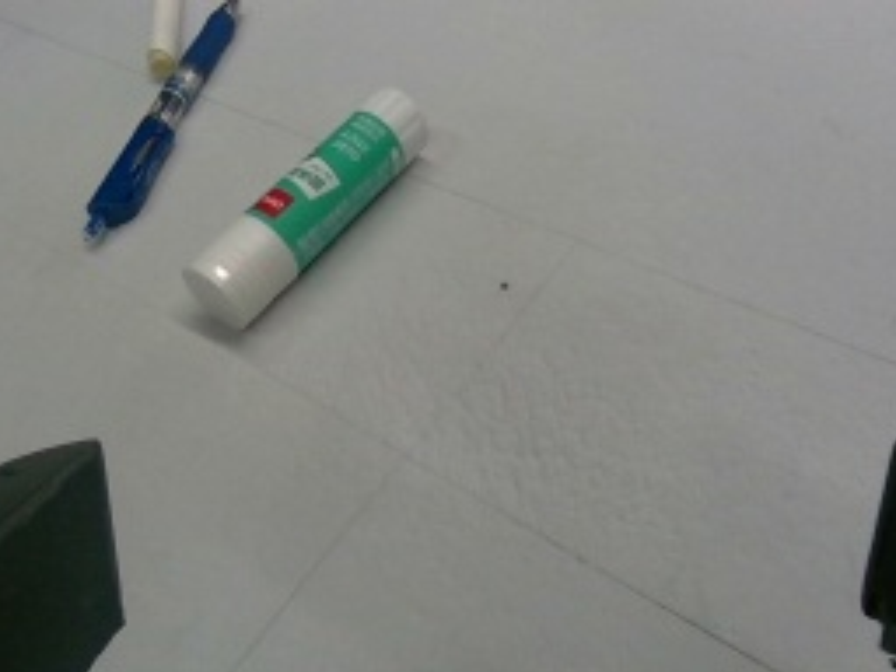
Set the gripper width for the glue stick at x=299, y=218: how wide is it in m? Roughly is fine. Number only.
0.02
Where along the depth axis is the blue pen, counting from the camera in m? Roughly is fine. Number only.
0.27
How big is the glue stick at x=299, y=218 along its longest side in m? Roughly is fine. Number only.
0.10
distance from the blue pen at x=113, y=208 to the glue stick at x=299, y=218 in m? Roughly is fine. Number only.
0.08
